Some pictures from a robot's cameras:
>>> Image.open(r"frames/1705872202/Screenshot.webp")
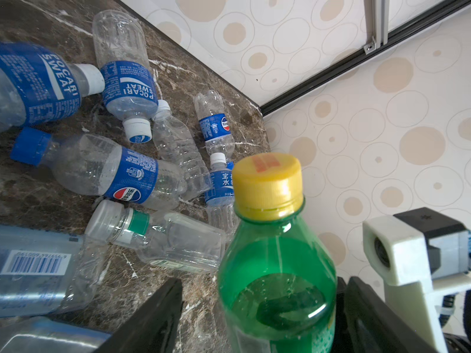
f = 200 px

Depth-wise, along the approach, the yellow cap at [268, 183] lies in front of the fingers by 0.2 in.
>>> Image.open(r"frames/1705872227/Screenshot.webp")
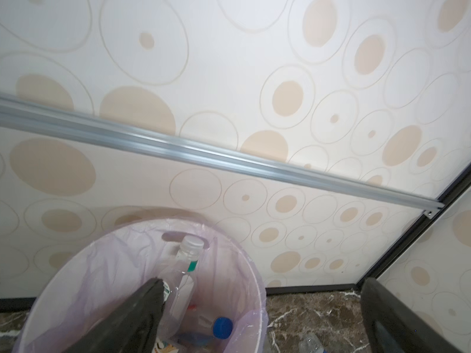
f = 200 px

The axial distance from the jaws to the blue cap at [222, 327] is 5.6 in.
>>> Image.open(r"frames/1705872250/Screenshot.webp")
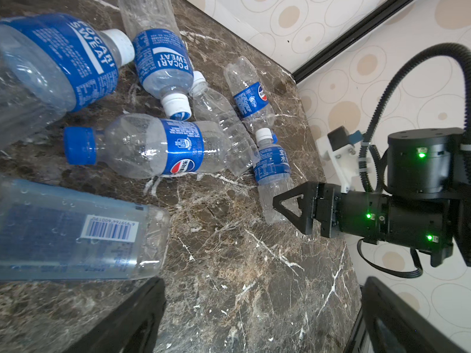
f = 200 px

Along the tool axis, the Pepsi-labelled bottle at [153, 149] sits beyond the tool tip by 4.7 in.
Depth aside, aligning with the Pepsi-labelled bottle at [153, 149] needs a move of 4.0 in to the left and 1.0 in up.
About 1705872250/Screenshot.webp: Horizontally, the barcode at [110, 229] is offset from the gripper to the left.
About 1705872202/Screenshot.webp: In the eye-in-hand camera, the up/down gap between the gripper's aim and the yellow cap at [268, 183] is 2.0 in up.
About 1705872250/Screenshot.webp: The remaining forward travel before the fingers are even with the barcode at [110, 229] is 2.0 in.
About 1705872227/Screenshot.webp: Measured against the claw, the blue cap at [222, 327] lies left.
